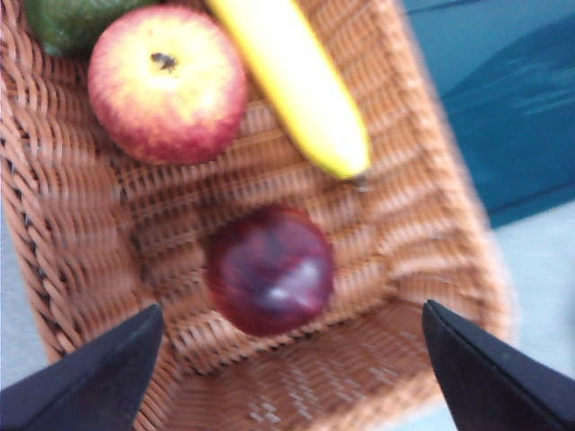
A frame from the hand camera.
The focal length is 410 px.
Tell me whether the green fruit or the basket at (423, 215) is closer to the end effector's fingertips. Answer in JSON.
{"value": "basket"}
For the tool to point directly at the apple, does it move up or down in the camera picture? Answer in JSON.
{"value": "up"}
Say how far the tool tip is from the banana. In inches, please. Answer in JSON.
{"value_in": 5.1}
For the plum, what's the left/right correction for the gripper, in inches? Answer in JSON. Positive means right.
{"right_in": -0.5}
